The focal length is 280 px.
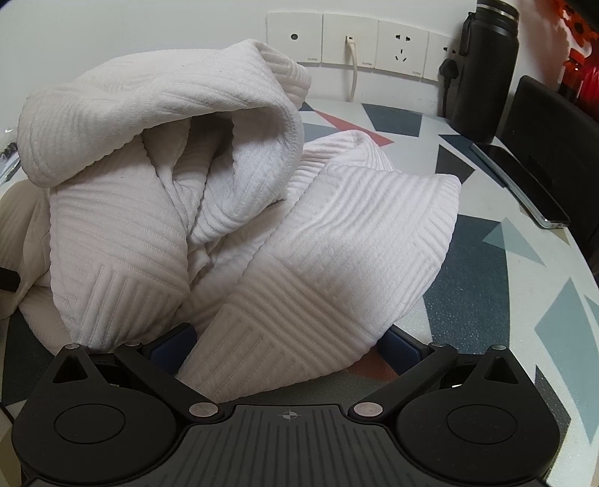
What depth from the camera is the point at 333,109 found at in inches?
14.95

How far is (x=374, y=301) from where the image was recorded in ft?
0.342

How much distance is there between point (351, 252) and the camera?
0.104 metres

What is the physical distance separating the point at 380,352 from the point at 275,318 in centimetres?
5.0

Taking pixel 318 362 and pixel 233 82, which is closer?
pixel 233 82

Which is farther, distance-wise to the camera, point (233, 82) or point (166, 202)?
point (166, 202)

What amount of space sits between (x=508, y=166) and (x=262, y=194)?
1.183 ft

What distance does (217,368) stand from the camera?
10.2 centimetres

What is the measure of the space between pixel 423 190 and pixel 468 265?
119 millimetres

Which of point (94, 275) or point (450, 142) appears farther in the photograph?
point (450, 142)

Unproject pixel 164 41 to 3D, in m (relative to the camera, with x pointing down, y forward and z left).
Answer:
(-0.373, 0.340, 0.205)

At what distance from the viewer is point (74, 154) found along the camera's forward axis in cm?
7.2

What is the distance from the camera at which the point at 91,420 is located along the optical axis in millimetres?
43

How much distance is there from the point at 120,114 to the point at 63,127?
0.025 meters

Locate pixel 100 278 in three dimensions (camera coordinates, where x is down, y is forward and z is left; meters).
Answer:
(0.006, 0.079, 0.061)

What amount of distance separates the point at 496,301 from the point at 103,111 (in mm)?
250

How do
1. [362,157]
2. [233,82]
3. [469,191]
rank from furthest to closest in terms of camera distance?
[469,191] > [362,157] > [233,82]

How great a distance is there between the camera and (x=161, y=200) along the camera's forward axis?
92 mm

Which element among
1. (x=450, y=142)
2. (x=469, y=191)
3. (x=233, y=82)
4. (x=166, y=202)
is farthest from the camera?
(x=450, y=142)

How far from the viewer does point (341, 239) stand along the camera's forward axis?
105mm

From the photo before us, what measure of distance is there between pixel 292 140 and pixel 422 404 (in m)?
0.092

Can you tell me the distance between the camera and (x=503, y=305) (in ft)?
0.529

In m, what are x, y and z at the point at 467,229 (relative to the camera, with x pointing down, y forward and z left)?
(-0.027, 0.212, -0.163)
